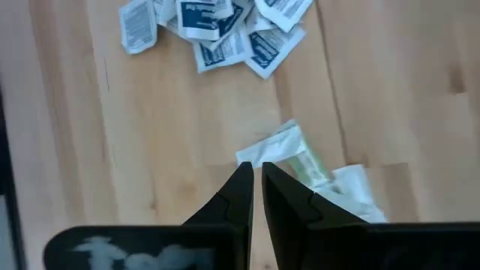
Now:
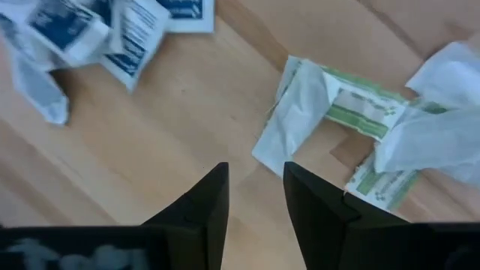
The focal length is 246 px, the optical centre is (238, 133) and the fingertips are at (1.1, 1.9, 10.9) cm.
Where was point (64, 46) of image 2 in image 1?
[187, 25]
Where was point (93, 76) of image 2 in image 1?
[179, 46]
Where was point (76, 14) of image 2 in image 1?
[211, 21]
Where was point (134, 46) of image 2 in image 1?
[220, 53]
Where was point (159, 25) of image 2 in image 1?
[242, 55]
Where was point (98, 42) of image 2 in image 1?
[207, 38]
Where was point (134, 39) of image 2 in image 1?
[224, 50]
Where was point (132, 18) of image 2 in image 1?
[231, 41]
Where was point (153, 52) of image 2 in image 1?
[228, 64]
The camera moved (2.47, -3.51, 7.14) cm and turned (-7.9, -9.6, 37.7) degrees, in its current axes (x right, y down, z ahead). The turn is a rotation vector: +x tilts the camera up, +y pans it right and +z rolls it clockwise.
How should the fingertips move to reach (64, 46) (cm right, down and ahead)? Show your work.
Same point in image 1: (187, 25)
Lens distortion: small
With the camera's turn undone = (187, 25) rotated by (7.9, 9.6, -37.7) degrees = (158, 33)
Parallax in x = 158 - 64 = 94 px
Pixels from centre = 158 - 238 = -80 px
Depth = (focal length * move right - pixels from centre * move ahead) / parallax = (246 * 2.47 - (-80) * 7.14) / 94 = (607.62 - (-571.2)) / 94 = 1178.82 / 94 = 12.5 cm
Right of the camera = (x - centre x) * depth / focal length = (64 - 238) * 12.5 / 246 = -8.8 cm
Down from the camera = (y - centre y) * depth / focal length = (46 - 133) * 12.5 / 246 = -4.4 cm
From the fingertips = (right, down, depth) - fingertips = (-8.8, -4.4, 12.5) - (1.1, 1.9, 10.9) = (-9.9, -6.3, 1.6) cm
Between the fingers? no
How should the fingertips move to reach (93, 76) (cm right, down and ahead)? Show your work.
Same point in image 1: (179, 46)
Lens distortion: small
With the camera's turn undone = (179, 46) rotated by (7.9, 9.6, -37.7) degrees = (166, 56)
Parallax in x = 166 - 93 = 73 px
Pixels from centre = 166 - 238 = -72 px
Depth = (focal length * move right - pixels from centre * move ahead) / parallax = (246 * 2.47 - (-72) * 7.14) / 73 = (607.62 - (-514.08)) / 73 = 1121.7 / 73 = 15.4 cm
Right of the camera = (x - centre x) * depth / focal length = (93 - 238) * 15.4 / 246 = -9.1 cm
Down from the camera = (y - centre y) * depth / focal length = (76 - 133) * 15.4 / 246 = -3.6 cm
From the fingertips = (right, down, depth) - fingertips = (-9.1, -3.6, 15.4) - (1.1, 1.9, 10.9) = (-10.2, -5.5, 4.5) cm
Between the fingers? no
